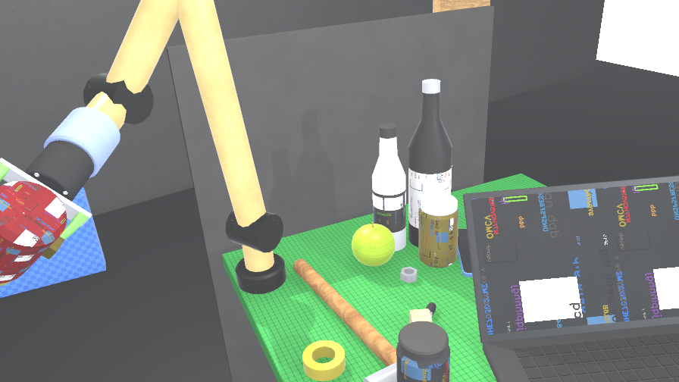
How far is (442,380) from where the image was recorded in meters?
0.61

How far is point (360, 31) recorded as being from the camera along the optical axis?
1.11 meters

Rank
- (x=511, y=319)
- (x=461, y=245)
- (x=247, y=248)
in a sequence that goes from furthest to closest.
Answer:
(x=461, y=245)
(x=247, y=248)
(x=511, y=319)

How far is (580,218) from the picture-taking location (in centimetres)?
75.7

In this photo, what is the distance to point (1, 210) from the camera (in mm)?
495

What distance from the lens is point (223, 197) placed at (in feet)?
3.67

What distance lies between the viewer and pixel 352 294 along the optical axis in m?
0.86

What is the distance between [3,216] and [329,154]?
0.76m

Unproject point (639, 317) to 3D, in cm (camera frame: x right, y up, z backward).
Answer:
(41.8, -17.5, -73.9)

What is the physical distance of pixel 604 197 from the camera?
0.76 meters

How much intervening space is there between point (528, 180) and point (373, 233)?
49.1 cm

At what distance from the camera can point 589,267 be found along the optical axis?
748mm

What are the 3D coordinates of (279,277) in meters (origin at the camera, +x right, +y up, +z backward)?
(-0.100, -0.143, -0.882)

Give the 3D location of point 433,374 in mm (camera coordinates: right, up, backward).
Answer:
(105, -205, -597)

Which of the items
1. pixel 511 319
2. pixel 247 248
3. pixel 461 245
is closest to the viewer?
pixel 511 319

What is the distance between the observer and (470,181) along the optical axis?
4.568ft

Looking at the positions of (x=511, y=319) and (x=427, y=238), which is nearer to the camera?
(x=511, y=319)

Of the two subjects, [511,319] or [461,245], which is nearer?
[511,319]

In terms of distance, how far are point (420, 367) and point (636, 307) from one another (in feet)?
1.17

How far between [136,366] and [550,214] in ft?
5.61

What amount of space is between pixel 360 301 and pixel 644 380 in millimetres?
397

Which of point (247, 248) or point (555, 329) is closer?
point (555, 329)

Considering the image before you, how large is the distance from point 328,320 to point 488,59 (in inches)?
30.80
